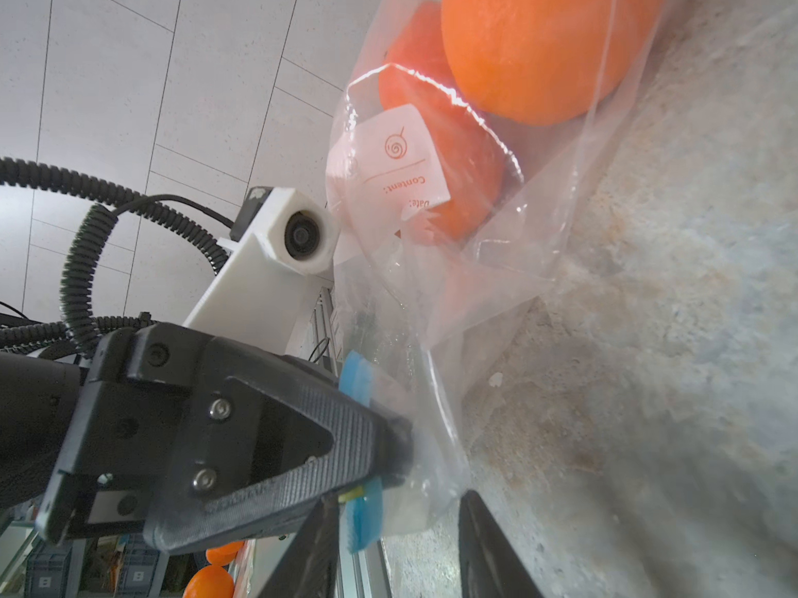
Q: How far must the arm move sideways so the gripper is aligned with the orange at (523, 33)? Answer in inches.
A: right 1.6 inches
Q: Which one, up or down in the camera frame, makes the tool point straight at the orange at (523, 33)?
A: up
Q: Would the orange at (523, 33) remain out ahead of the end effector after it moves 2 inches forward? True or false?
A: true
